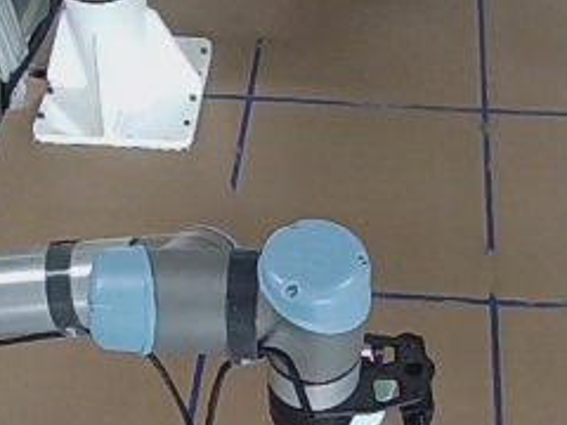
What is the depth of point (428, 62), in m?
1.538
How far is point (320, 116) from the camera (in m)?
1.454
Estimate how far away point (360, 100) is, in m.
1.477
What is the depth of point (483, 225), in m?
1.322
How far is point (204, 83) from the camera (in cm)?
148.7
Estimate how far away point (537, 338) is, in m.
1.205
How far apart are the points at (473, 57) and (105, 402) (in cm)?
89.4
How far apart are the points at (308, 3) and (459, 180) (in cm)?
51.7
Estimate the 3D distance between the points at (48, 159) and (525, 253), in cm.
76.5
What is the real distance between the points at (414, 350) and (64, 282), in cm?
29.3
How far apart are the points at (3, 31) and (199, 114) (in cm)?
32.7
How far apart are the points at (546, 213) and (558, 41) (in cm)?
42.4
